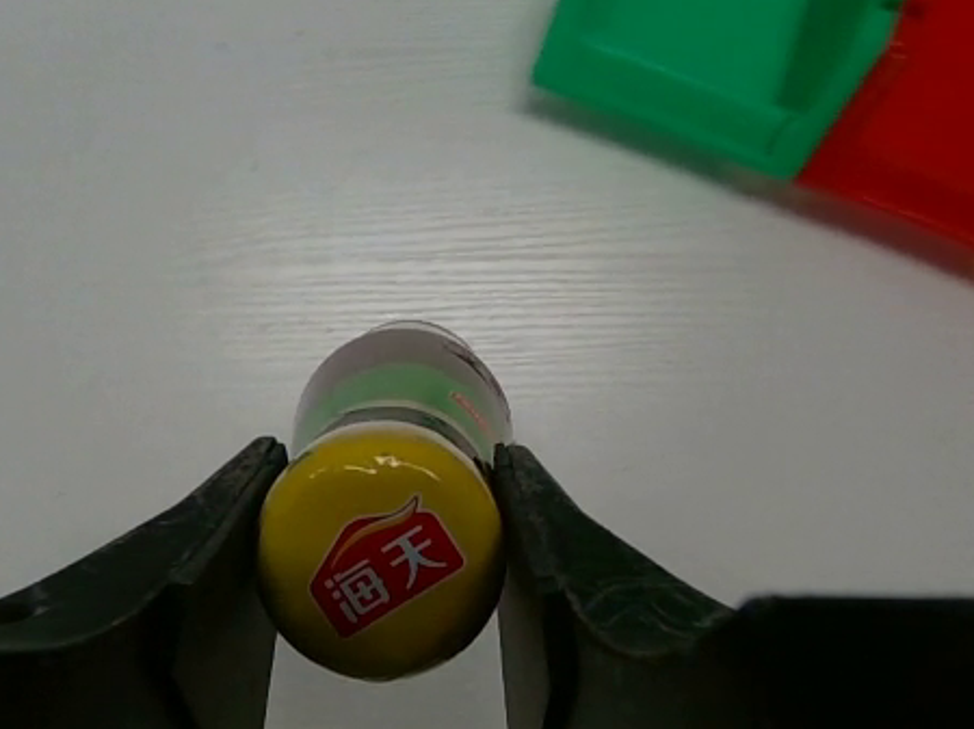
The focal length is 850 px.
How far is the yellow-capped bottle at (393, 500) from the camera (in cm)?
11.0
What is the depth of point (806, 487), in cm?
37.5
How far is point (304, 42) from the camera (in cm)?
39.0
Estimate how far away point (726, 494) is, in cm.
37.4
